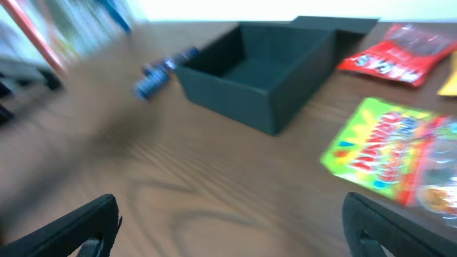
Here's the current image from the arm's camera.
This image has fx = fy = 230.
Which of the gripper's sides, left or right, faces the red Haribo-style packet at (400, 60) from the wrist camera's view? Format: JSON Answer: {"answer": "right"}
Of the left or right border of the picture, which does the red Haribo-style packet at (400, 60) sit away from? Format: JSON Answer: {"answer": "left"}
